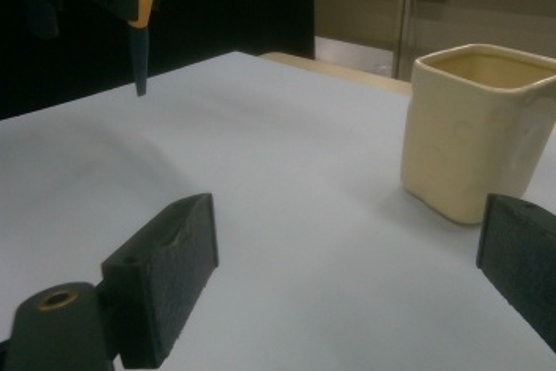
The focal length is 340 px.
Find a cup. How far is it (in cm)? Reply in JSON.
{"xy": [490, 90], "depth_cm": 19.6}
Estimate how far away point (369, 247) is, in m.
0.247
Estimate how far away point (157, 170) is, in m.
0.344
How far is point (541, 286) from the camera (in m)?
0.077
